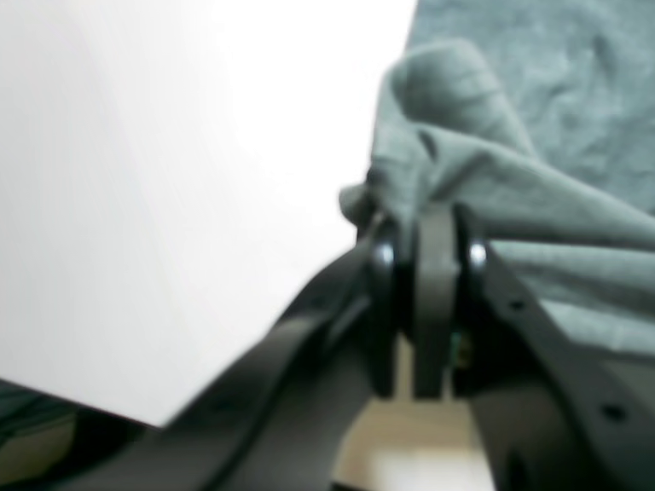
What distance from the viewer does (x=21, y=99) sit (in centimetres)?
25.2

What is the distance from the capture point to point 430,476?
0.172 m

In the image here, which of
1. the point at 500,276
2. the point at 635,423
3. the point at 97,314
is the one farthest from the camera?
the point at 97,314

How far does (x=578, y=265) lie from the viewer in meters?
0.161

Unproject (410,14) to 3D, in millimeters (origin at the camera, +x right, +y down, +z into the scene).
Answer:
(38, -104, 207)

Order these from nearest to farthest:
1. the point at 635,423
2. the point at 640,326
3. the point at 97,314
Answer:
the point at 635,423, the point at 640,326, the point at 97,314

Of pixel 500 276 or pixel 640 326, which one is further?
pixel 640 326

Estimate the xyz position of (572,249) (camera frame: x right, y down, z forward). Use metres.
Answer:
(0.094, 0.001, 0.163)

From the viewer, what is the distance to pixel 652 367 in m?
0.153

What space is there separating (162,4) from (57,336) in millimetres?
160

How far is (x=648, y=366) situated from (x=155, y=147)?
0.745ft

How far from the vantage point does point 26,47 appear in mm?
257

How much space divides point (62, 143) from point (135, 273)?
0.073 metres

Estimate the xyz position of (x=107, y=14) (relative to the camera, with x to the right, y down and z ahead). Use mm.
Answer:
(-102, -110, 248)

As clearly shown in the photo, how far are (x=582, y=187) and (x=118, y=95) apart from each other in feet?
0.691

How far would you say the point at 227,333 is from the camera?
0.207 m

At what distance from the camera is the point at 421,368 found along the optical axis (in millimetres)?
101

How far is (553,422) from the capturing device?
0.197 feet

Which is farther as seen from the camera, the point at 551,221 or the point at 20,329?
the point at 20,329

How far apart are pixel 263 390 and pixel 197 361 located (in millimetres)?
153

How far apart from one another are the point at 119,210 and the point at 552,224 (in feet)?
0.614

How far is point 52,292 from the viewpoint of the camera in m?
0.231

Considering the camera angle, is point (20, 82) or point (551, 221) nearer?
point (551, 221)
